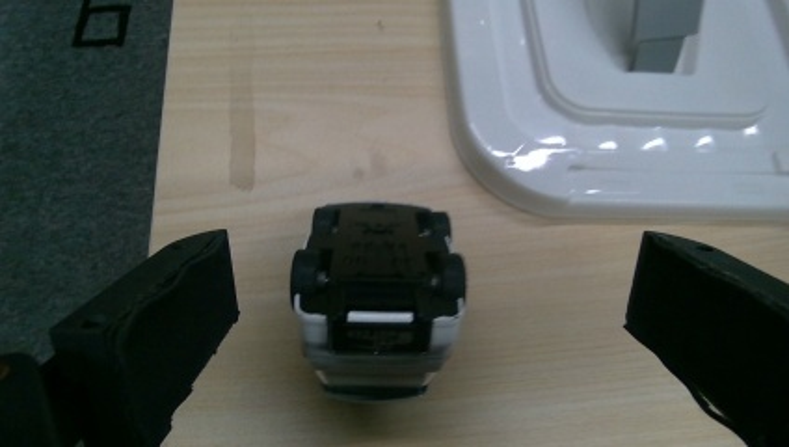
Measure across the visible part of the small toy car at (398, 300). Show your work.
Physical size ~ 3.8 cm
Edge pixels: (291, 300), (464, 300)
Apparent size = 464 - 291 = 173 px
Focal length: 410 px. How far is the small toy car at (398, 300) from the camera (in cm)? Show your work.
Depth = focal length * physical size / apparent size = 410 * 3.8 / 173 = 9.0 cm
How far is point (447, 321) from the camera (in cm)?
9.0
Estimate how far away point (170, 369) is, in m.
0.067
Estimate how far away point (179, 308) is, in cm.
7.0
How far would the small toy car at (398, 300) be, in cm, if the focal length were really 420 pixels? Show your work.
Depth = focal length * physical size / apparent size = 420 * 3.8 / 173 = 9.2 cm
